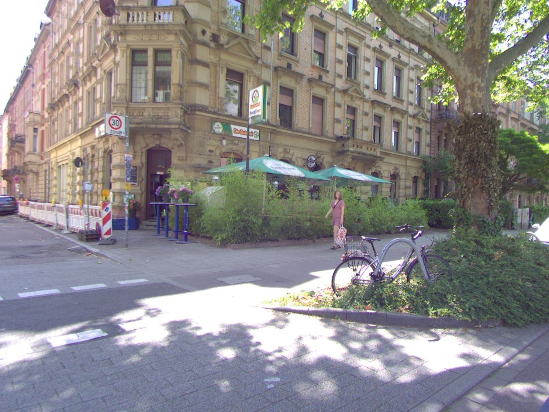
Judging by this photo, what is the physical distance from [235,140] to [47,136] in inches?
877

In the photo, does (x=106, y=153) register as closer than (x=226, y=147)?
No

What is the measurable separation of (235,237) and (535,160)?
23.5 metres

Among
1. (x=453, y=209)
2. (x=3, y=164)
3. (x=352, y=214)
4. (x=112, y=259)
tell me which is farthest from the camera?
(x=3, y=164)

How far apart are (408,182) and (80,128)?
22.5m

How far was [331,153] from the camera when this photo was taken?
2207 cm

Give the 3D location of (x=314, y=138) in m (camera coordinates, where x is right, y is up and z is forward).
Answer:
(2.29, 3.70, 20.93)

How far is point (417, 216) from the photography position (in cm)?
1741

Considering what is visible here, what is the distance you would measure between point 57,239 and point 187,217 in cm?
504

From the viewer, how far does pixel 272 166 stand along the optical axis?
13.8 meters

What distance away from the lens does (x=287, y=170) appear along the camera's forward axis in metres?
14.0

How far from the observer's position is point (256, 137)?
59.0ft

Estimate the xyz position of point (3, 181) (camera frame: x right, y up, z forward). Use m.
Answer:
(-48.16, 4.17, 65.30)

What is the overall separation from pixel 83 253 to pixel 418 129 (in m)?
26.0

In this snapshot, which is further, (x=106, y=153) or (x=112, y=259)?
(x=106, y=153)

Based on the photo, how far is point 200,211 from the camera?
40.2ft

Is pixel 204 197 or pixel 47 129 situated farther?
pixel 47 129

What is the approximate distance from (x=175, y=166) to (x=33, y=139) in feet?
86.2

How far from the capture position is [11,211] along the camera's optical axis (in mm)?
29268

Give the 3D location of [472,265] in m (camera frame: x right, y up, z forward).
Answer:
(2.96, -0.85, 5.47)

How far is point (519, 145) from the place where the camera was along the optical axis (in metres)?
25.9

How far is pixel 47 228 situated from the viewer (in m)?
16.8

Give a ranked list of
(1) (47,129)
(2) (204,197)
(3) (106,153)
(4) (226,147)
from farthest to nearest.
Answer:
(1) (47,129) > (3) (106,153) > (4) (226,147) > (2) (204,197)
